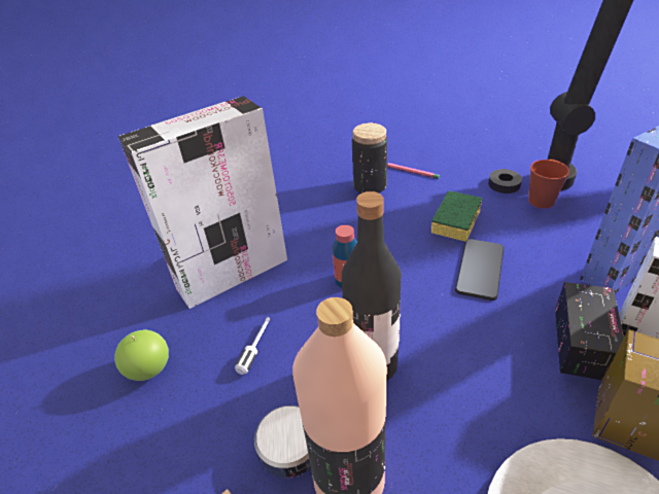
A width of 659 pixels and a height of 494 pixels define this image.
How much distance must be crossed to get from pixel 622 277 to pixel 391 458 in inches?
18.89

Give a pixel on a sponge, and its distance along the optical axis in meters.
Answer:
[456, 215], 0.946 meters

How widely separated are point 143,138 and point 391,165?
0.61m

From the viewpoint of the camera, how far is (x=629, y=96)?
4.447 ft

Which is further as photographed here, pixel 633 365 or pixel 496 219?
pixel 496 219

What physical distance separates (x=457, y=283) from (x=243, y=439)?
1.407ft

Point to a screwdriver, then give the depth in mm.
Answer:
(249,353), 745 mm

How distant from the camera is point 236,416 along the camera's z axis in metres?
0.69

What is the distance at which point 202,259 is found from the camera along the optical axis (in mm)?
813

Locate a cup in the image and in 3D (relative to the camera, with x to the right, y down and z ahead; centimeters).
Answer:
[545,186], at (42.4, -11.9, 95.8)

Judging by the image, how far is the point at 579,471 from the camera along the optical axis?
23.25 inches

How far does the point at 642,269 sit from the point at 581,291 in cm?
9.5

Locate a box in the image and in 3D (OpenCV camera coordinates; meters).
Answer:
(209, 196), at (-0.183, -0.078, 0.757)

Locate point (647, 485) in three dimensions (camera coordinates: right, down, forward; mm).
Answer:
(371, 278, 567)

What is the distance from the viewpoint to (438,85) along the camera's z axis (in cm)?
148.6

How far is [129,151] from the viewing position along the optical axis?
0.67 meters

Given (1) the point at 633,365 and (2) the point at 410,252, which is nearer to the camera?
(1) the point at 633,365

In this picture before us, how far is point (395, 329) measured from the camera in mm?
657

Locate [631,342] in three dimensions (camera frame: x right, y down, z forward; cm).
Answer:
(36.4, 11.4, 58.5)

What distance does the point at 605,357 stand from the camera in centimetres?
66.0
